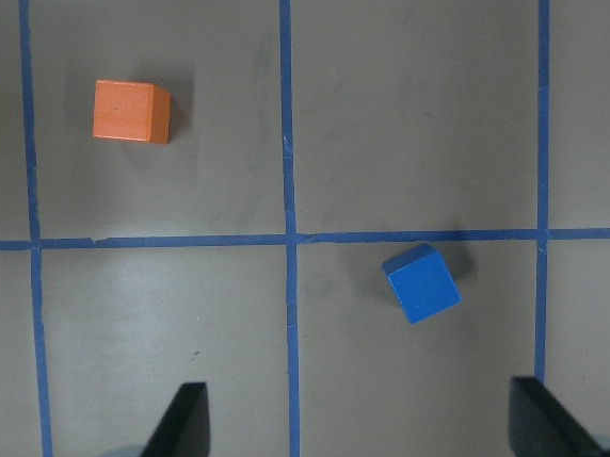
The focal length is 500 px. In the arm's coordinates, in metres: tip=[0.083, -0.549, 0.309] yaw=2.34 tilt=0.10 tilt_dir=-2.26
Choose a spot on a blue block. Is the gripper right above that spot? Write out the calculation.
Blue block: at (419, 276)
Where the gripper would land: (336, 268)
Gap right in the image ≈ 0.070 m
Gap up in the image ≈ -0.001 m
Image right, in the arm's axes = (cos(yaw), sin(yaw)) = (cos(2.34), sin(2.34)) = (-0.696, 0.718)
Image up, in the arm's axes = (-sin(yaw), cos(yaw)) = (-0.718, -0.696)
Move = gap right × image right + gap up × image up = 0.070 × (-0.696, 0.718) + (-0.001) × (-0.718, -0.696) = (-0.048, 0.051) m
Target = tip + move = (0.083, -0.549) + (-0.048, 0.051) = (0.035, -0.498) m
Length of the move = √((-0.048)² + 0.051²) = 0.070 m
Lined up (within 0.02 m)? 0.070 ≥ 0.02, so no
